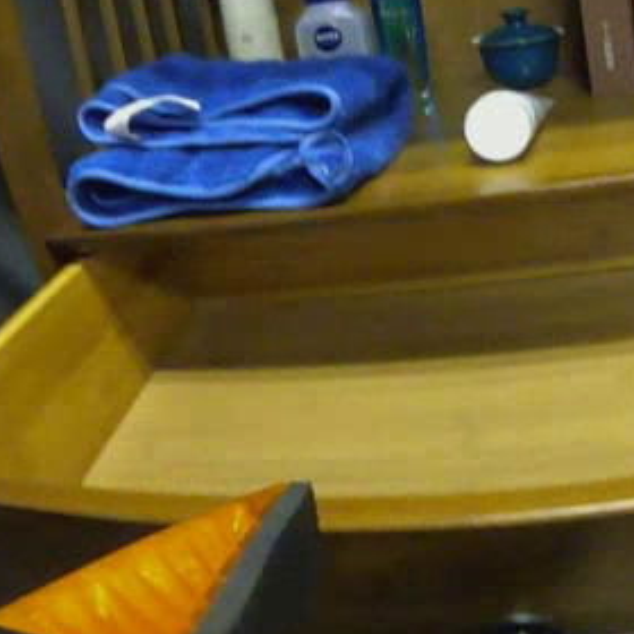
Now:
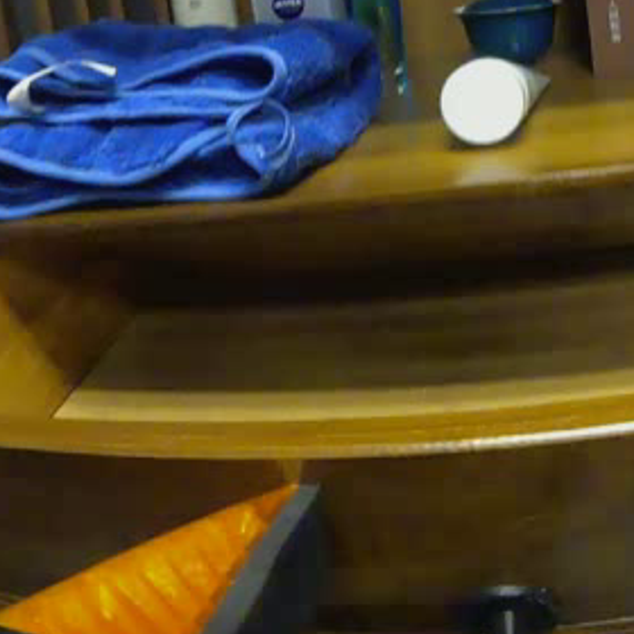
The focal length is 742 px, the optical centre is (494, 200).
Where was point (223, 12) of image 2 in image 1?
[272, 45]
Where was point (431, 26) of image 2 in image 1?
[452, 55]
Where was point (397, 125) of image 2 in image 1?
[427, 144]
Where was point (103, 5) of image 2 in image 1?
[155, 33]
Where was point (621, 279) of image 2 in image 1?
[617, 269]
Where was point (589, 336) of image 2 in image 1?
[589, 314]
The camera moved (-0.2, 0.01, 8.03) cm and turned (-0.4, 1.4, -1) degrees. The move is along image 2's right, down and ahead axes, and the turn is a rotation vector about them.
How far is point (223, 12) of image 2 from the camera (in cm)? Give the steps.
Same point in image 1: (272, 45)
Lens distortion: too large to triangulate
Depth by eye: about 46.4 cm
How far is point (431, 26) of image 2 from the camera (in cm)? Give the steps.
Same point in image 1: (452, 55)
Lens distortion: too large to triangulate
Depth by eye: about 59.0 cm
